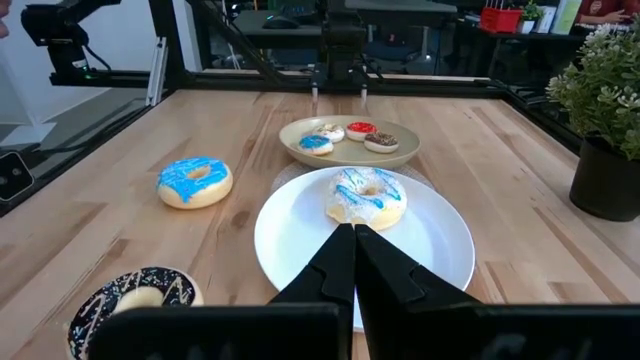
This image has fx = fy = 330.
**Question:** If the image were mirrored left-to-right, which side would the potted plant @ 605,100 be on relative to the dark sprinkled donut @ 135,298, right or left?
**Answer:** left

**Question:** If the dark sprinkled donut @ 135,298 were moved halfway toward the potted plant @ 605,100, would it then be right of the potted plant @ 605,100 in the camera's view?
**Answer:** no

